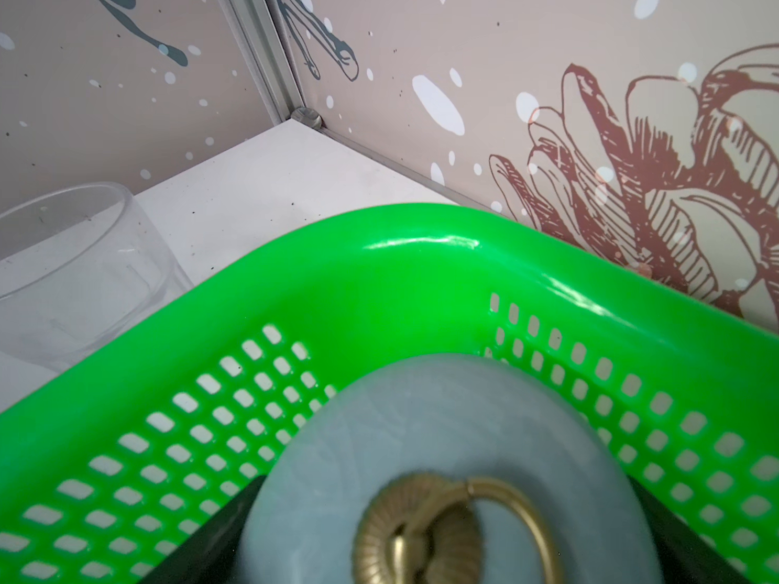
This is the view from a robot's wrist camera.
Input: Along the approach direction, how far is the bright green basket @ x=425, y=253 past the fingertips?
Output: 43 mm.
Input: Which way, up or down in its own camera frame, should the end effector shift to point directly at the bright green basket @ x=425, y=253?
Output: Up.
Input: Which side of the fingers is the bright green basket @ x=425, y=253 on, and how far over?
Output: 5 mm left.
